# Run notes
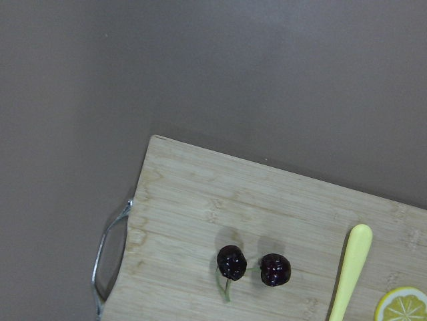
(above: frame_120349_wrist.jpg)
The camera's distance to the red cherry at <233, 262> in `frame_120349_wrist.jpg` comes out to 0.26 metres.
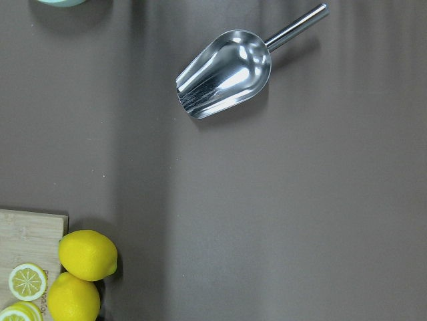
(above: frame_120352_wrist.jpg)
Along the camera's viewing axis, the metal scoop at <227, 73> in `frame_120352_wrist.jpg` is 0.45 metres out.
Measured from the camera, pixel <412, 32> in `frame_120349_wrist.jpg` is 0.31 metres away.
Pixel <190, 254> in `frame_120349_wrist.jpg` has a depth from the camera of 0.28 metres.
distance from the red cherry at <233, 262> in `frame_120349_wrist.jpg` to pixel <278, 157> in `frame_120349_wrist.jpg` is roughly 0.11 metres
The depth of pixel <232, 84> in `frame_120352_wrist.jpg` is 0.45 metres.
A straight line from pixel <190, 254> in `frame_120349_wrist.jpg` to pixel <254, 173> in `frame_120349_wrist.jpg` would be 0.09 metres long.
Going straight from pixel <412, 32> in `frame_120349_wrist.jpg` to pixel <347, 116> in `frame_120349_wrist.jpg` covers 0.11 metres.
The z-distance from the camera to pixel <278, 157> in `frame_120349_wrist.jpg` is 0.30 metres.
